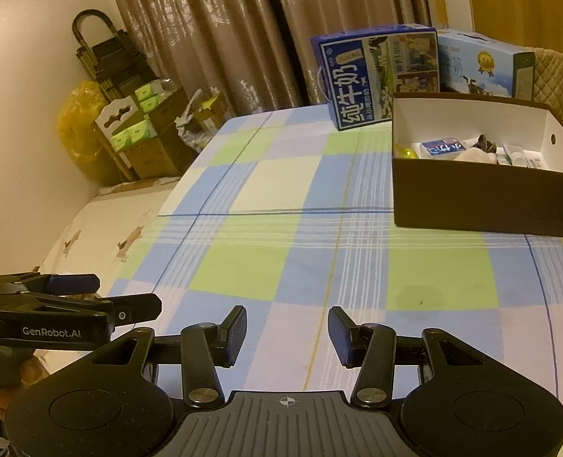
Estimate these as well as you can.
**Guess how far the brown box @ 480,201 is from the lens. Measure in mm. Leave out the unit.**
313

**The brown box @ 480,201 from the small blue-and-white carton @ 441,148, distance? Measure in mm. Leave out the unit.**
178

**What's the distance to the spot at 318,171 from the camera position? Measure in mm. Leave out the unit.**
552

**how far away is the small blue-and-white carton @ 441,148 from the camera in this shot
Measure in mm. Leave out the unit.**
449

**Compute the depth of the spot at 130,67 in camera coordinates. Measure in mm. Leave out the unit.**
1564

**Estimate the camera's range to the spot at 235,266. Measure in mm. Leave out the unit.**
436

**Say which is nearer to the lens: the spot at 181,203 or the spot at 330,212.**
spot at 330,212

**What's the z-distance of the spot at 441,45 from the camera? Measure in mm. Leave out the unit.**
500

